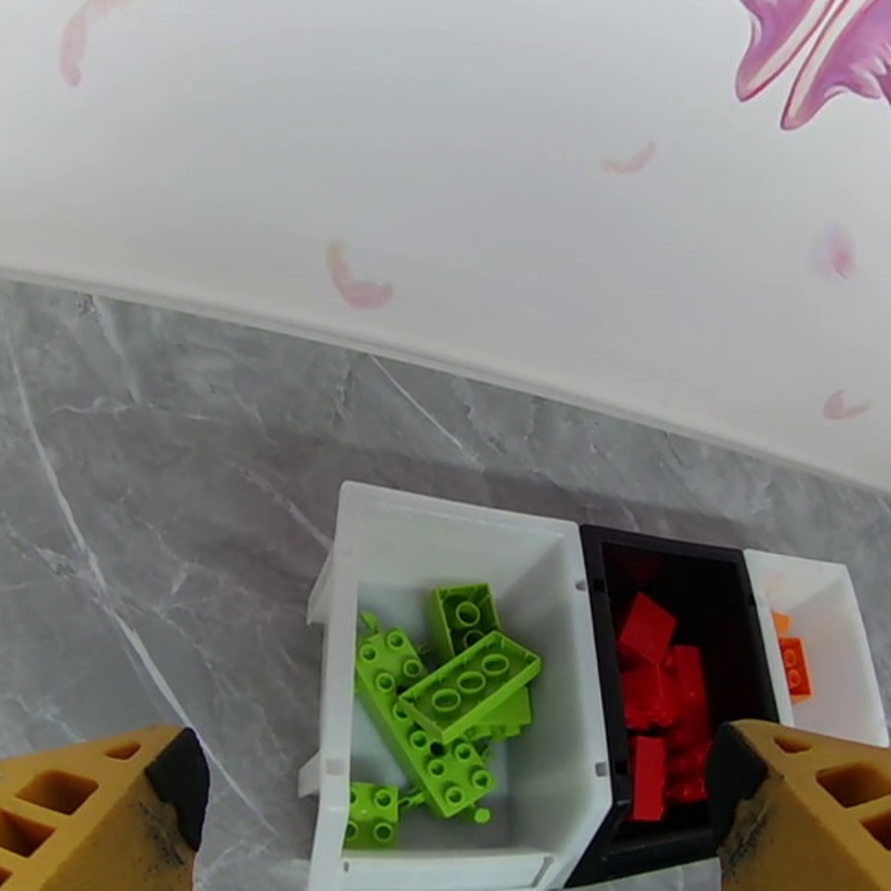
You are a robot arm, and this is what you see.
The gripper tips — how far from the white tray at 449,540 (centimetres)? Round it. 21
Test item: indicate whether the black tray at 672,552 is located left or right of the gripper. right
The black tray at 672,552: how far in front of the fingers, along the direction the hand points (centimetres)? Round it. 21
